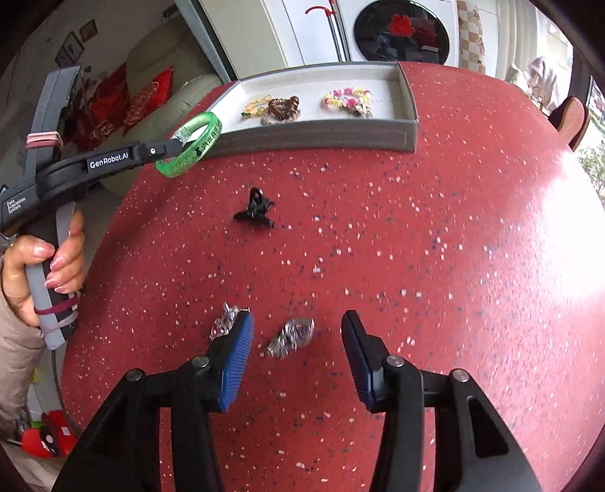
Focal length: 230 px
Question: Compare the depth of the red table located at (434, 246) and pixel (329, 92); which is closer to the camera?
Answer: The red table located at (434, 246)

Question: Which is the more distant of pixel (229, 81) and pixel (185, 300)?
Answer: Pixel (229, 81)

Question: The tray located at (324, 133) — depth? [cm]
Answer: 20.2 centimeters

Question: Order pixel (107, 324) and pixel (149, 154) by distance to the camera: which is closest?
Answer: Pixel (149, 154)

Question: what depth is pixel (269, 429) at
[cm]
Answer: 12.1 centimeters

Question: Report the point-to-point distance between the tray located at (324, 133) and the red table located at (434, 246). [cm]
Answer: 14.5 centimeters

Question: Find the depth of pixel (148, 372). [cm]
Answer: 16.0 centimeters

